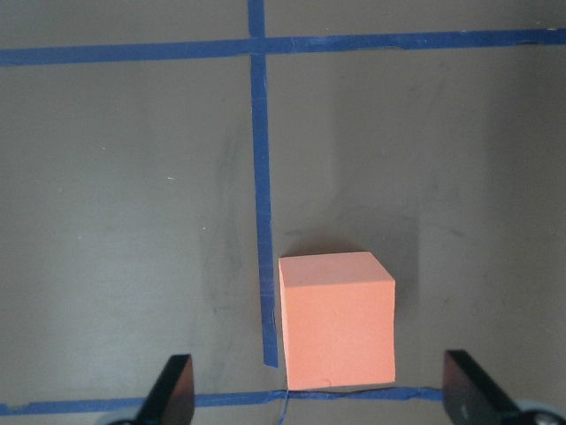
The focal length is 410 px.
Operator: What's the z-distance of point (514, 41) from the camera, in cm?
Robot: 25.7cm.
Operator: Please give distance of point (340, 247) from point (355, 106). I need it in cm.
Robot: About 9.3cm.
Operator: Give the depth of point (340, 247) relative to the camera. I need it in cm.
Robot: Estimated at 27.8cm.
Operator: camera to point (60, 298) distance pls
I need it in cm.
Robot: 28.0cm or so.
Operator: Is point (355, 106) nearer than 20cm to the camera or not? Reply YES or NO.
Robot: NO.
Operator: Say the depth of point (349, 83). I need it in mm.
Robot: It's about 259mm away.
